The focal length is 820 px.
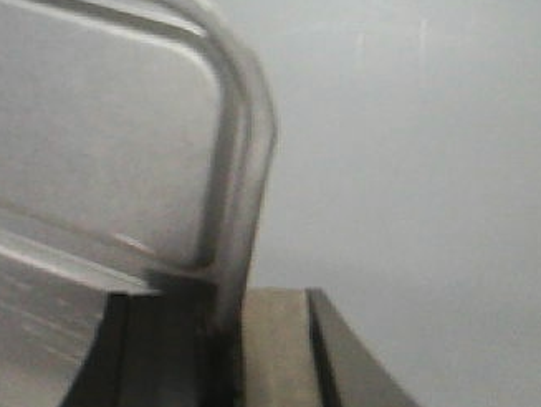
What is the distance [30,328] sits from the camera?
14.2 centimetres

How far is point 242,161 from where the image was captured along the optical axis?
0.386 feet

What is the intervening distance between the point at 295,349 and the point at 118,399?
26 millimetres

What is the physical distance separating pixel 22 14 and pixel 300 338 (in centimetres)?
6.2

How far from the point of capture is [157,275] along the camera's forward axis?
12.6 cm

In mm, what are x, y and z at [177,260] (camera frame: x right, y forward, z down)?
(-14, 124, 9)

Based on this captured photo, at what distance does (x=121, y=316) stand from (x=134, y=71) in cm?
3.5

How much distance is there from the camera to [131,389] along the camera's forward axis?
0.307ft

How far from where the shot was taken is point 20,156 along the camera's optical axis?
129 mm

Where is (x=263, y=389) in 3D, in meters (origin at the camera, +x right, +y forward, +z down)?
(-0.001, 0.100, 0.022)

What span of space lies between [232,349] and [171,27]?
46 millimetres

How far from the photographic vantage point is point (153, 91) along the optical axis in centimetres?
11.8

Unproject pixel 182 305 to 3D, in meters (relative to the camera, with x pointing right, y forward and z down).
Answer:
(-0.012, 0.113, 0.014)

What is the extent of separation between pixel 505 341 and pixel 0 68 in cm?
93.2

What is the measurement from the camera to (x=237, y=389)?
0.338 feet

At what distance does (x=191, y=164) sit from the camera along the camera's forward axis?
0.120m

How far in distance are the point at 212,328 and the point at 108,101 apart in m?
0.037

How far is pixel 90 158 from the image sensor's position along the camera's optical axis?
0.125 meters
